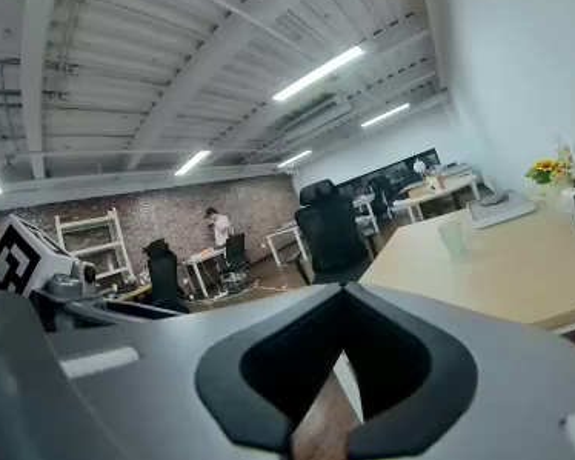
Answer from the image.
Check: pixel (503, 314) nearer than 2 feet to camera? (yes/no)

yes

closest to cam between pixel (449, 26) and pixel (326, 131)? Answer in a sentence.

Pixel (449, 26) is the nearer one.

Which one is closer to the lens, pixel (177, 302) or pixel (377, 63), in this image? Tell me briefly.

Pixel (177, 302), I think.

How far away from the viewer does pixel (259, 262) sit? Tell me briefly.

Approximately 19.7 feet.

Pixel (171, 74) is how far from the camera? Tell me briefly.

Looks like 7.9 feet.

